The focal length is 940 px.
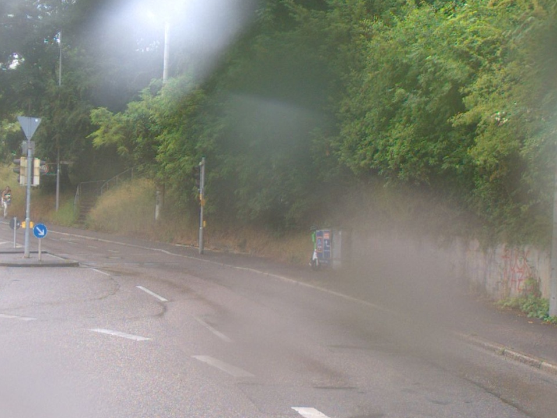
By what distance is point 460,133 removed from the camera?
64.5ft

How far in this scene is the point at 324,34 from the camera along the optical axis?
26.9m

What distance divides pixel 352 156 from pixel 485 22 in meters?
5.87

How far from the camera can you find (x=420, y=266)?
2273 cm

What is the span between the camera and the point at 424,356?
12.1 meters

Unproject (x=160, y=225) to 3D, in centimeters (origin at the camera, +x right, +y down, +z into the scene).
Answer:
(-522, 68, 4126)

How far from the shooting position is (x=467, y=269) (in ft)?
66.4

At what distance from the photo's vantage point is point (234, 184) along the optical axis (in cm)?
3554

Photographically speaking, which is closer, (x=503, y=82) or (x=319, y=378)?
(x=319, y=378)

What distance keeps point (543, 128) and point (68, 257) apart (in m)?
18.8

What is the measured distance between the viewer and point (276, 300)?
18.9 metres

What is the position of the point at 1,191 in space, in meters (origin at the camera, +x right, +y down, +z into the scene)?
(-17.31, -1.03, 57.56)

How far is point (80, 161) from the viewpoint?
53.9 m

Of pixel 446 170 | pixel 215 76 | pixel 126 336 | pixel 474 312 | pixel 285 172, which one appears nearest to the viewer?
pixel 126 336

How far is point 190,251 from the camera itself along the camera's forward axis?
34.9 meters

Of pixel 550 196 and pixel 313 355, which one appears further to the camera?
pixel 550 196

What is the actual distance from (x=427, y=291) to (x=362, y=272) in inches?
212

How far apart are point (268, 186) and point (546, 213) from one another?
59.5 feet

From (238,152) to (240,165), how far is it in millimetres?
775

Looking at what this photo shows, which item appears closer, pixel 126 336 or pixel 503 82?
pixel 126 336

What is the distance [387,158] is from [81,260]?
13.0 m

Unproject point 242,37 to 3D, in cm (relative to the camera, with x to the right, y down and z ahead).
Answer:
(-125, -557, 3224)

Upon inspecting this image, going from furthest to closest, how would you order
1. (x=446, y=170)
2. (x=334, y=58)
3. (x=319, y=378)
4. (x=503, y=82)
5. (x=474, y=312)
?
(x=334, y=58), (x=446, y=170), (x=503, y=82), (x=474, y=312), (x=319, y=378)
